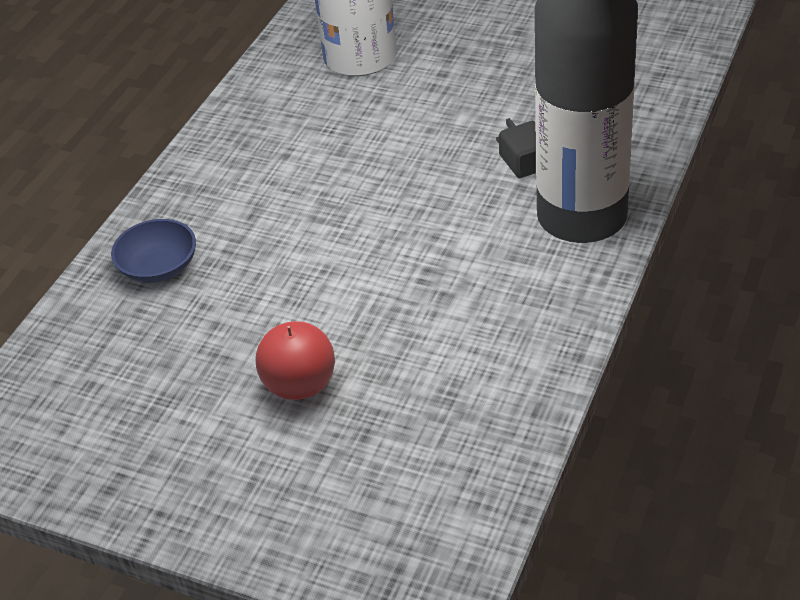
nearer the camera? pixel 607,130 or pixel 526,36
Answer:
Pixel 607,130 sits closer.
What distance separates the charger at 519,147 from pixel 607,130 (cm)?
Answer:
Looks like 16 centimeters.
In this picture, how far from the camera is pixel 548,34 (cm)?
Answer:
Depth: 114 centimeters.
